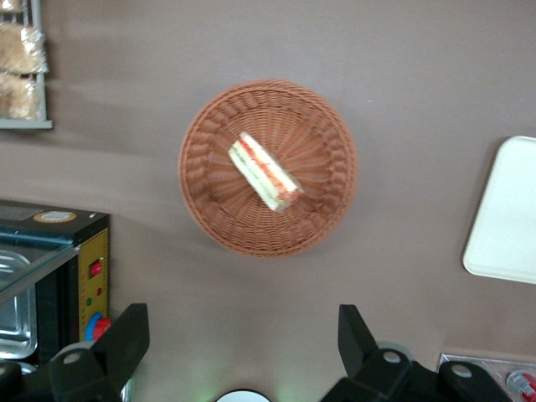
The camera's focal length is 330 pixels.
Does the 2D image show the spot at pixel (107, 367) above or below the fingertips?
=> below
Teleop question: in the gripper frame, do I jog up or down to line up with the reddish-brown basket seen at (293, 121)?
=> up
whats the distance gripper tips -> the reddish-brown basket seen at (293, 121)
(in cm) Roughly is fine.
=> around 44 cm
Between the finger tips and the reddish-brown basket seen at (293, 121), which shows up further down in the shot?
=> the finger tips
